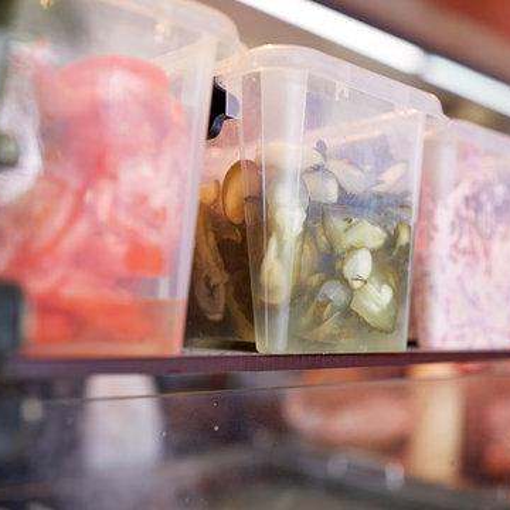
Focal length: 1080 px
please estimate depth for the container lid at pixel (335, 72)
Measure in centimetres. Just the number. 64.4
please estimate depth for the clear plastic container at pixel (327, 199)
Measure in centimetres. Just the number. 64.9
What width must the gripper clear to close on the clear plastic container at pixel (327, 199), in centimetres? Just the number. 10.3
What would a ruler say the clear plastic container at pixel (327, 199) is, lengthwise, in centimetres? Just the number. 18.2
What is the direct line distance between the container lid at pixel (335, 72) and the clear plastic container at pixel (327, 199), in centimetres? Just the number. 7.5
